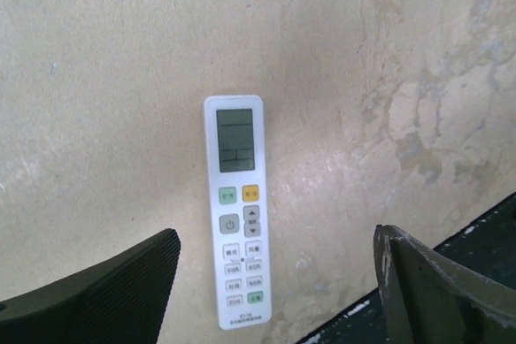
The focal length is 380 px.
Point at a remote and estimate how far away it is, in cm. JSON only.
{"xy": [234, 112], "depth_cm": 22.4}
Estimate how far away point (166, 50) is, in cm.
22.5
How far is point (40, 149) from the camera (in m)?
0.212
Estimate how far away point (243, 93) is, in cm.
24.3
